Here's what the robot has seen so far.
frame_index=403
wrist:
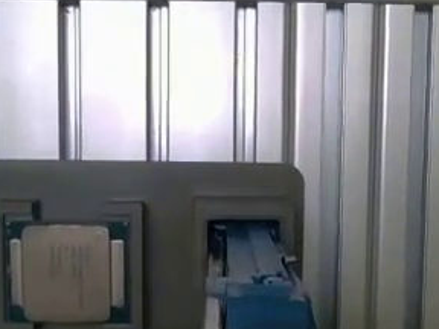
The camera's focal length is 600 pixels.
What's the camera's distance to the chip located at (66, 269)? 0.253 meters
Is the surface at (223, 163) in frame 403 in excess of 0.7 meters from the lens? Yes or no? No
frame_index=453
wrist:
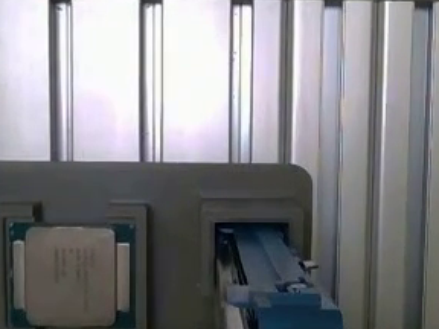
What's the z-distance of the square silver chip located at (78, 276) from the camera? 0.250 meters
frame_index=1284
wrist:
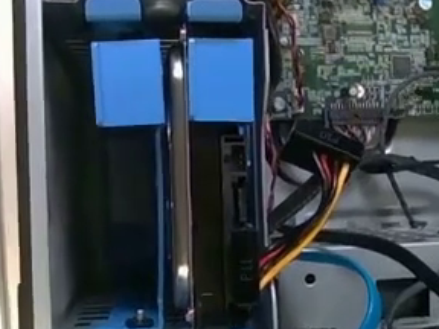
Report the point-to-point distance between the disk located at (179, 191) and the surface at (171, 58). 0.044 meters
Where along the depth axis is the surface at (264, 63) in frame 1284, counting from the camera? 0.197 meters
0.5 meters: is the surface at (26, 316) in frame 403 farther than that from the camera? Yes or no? No
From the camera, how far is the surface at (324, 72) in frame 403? 0.271 meters
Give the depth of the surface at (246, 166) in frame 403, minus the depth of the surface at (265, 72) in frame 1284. 0.068 meters
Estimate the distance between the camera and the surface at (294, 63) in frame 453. 0.266 meters
